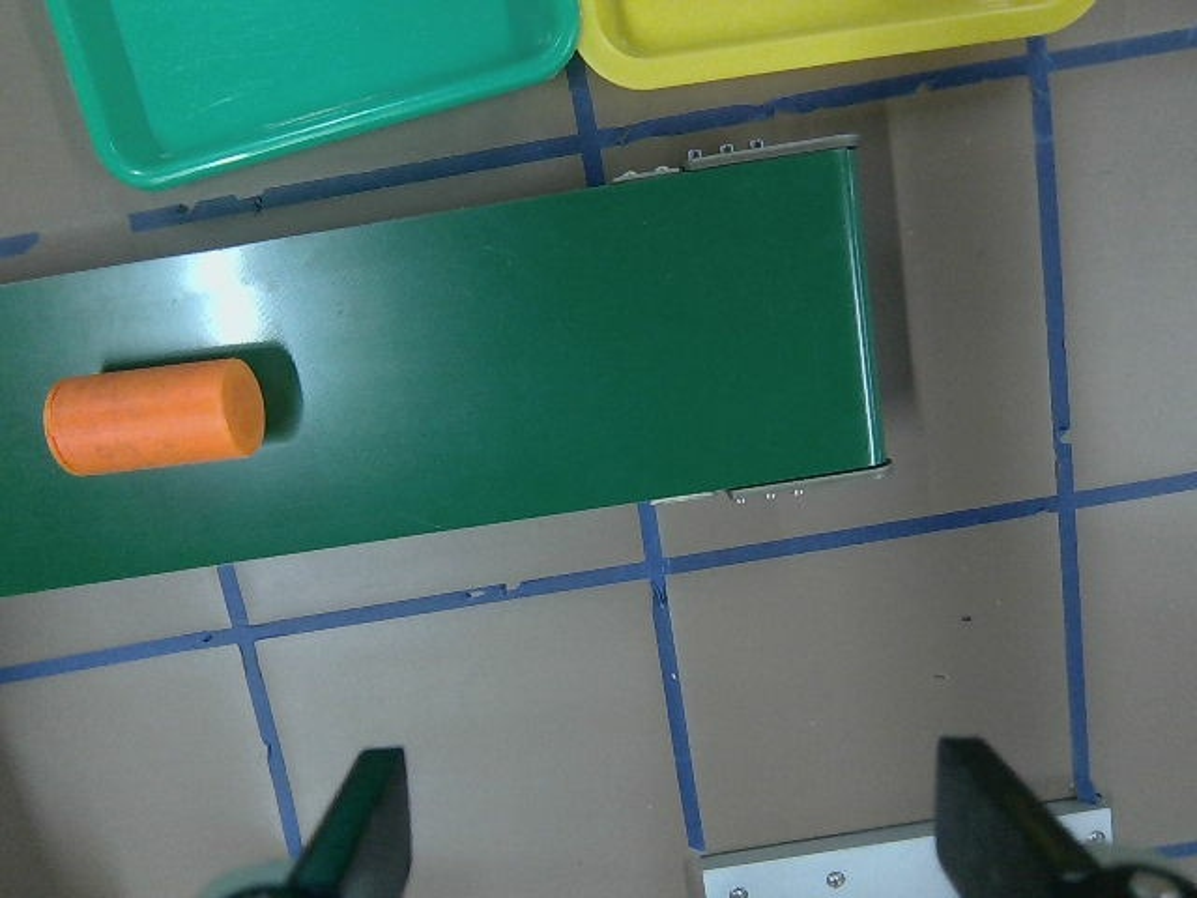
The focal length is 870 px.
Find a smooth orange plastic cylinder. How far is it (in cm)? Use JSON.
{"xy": [193, 412], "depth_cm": 38.2}
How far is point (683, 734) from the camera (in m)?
0.523
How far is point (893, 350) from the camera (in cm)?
47.7
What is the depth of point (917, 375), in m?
0.479
